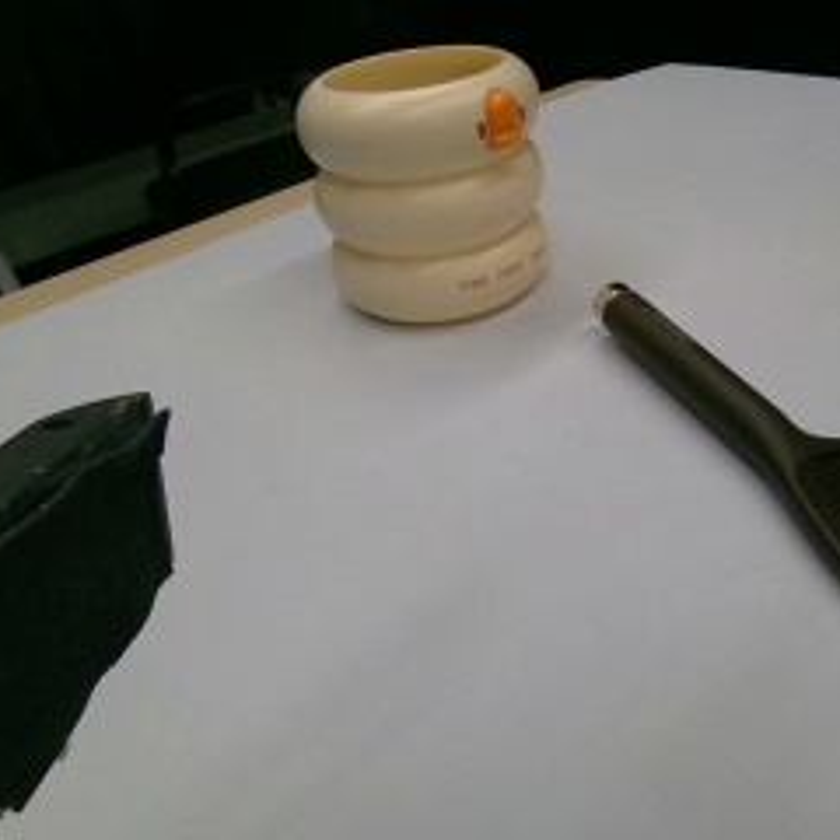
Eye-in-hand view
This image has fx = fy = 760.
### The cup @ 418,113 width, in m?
0.099 m

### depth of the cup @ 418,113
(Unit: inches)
11.3 in

